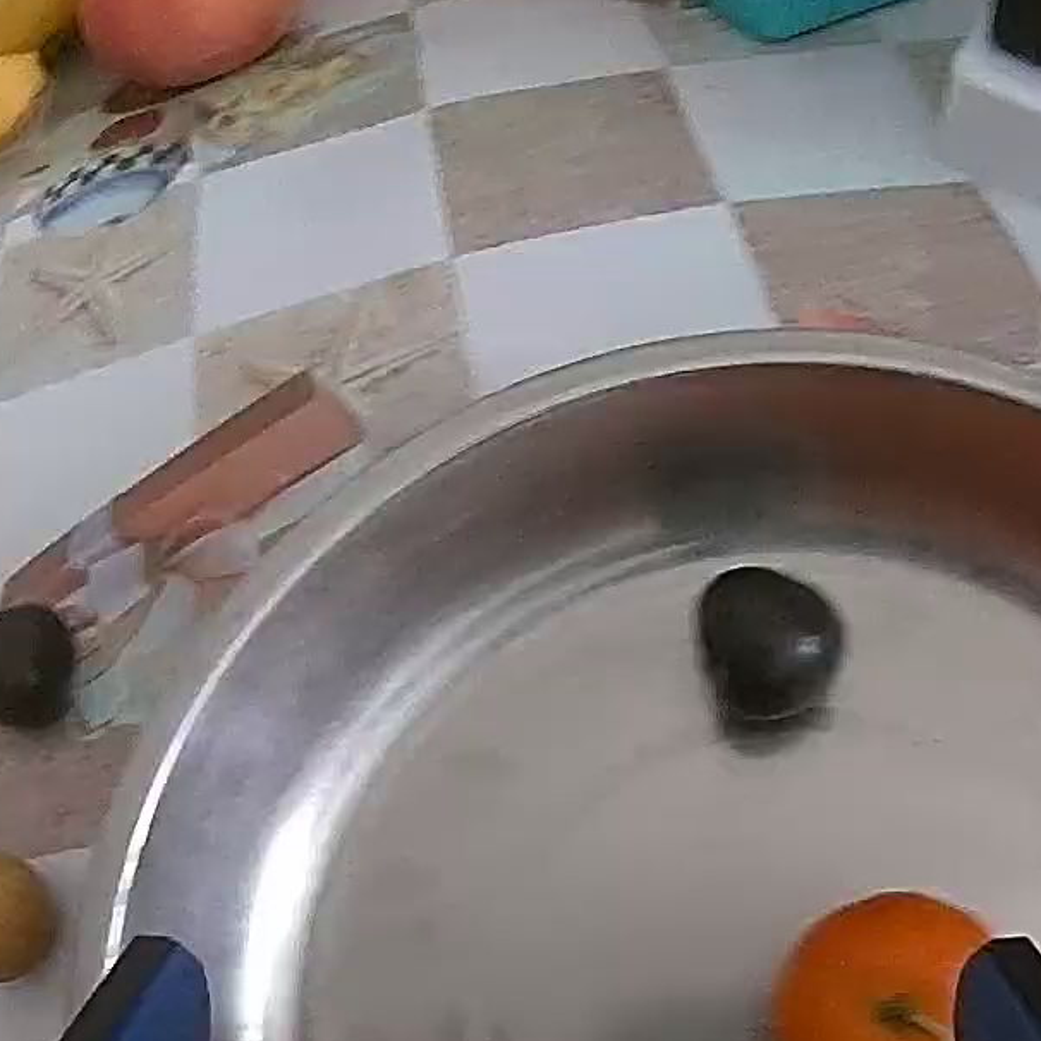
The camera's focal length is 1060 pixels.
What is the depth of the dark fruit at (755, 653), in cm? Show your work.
Actual size ≈ 2.5 cm
Edges: (698, 653), (844, 653)
Size in the image = 844 - 698 = 146 px
Distance from the camera = focal length × actual size / size in the image = 1060 × 2.5 / 146 = 18.2 cm
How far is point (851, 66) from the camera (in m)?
0.253
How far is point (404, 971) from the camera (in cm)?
18.1
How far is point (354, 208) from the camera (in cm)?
24.9
